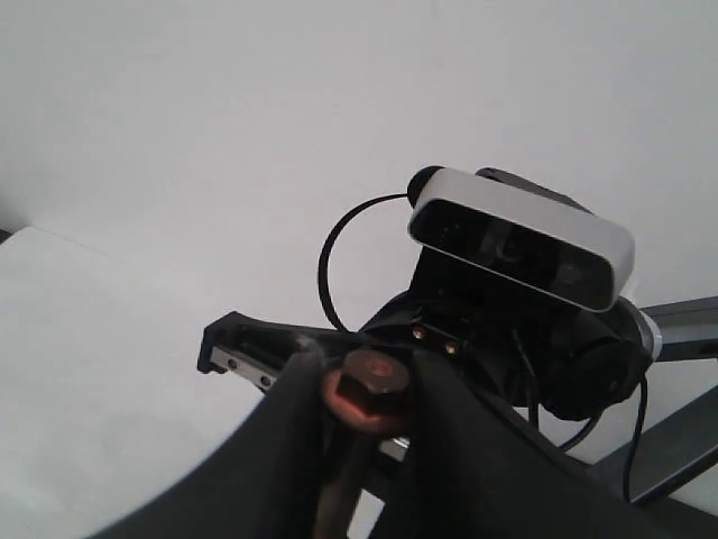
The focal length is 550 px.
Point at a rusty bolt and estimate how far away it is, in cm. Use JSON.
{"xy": [365, 393], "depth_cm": 10.3}
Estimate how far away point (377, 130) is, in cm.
64.9
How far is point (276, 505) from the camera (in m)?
0.07
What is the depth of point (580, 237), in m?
0.18
